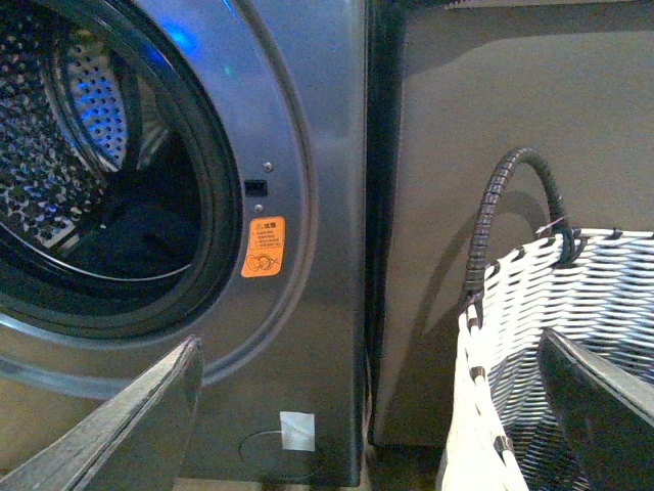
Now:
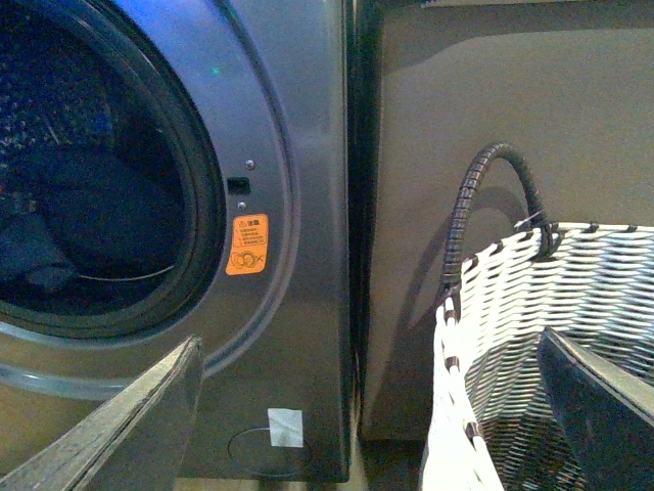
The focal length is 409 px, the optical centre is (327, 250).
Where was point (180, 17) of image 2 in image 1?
[200, 18]
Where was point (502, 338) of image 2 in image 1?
[520, 345]
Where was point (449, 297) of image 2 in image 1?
[472, 304]
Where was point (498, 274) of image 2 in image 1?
[518, 281]
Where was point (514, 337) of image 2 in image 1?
[532, 344]
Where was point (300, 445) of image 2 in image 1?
[312, 449]
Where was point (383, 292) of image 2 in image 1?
[399, 296]
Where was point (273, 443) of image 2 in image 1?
[284, 446]
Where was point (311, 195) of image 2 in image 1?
[328, 198]
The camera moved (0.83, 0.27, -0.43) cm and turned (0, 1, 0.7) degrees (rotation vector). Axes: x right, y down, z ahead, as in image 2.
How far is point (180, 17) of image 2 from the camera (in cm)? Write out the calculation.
In image 1: (200, 18)
Lens distortion: small
Corrected for the turn = (200, 18) rotated by (0, -1, -0.7) degrees = (189, 18)
Parallax in x = 189 − 180 = 9 px, too small to triangulate
Depth by eye ≈ 26.7 cm
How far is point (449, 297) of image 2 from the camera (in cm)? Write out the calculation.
In image 1: (472, 304)
Lens distortion: small
Corrected for the turn = (472, 304) rotated by (0, -1, -0.7) degrees = (465, 302)
Parallax in x = 465 − 449 = 16 px
Pixels from centre = 465 − 327 = 138 px
Depth = (focal length × move right − pixels from centre × move ahead) / parallax = (409 × 0.83 − 138 × (-0.43)) / 16 = (339.47 − (-59.34)) / 16 = 398.81 / 16 = 24.9 cm
